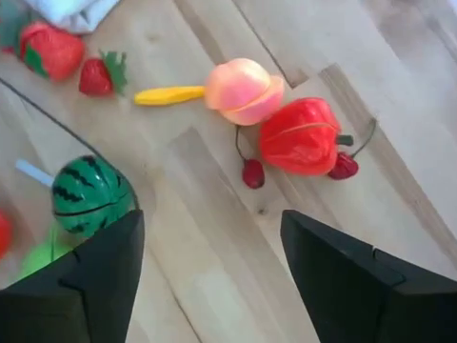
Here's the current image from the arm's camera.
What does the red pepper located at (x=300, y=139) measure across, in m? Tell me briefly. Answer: roughly 0.055 metres
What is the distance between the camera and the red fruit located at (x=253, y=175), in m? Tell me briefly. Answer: Roughly 0.252 metres from the viewpoint.
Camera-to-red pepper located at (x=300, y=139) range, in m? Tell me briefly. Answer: 0.218 metres, roughly.
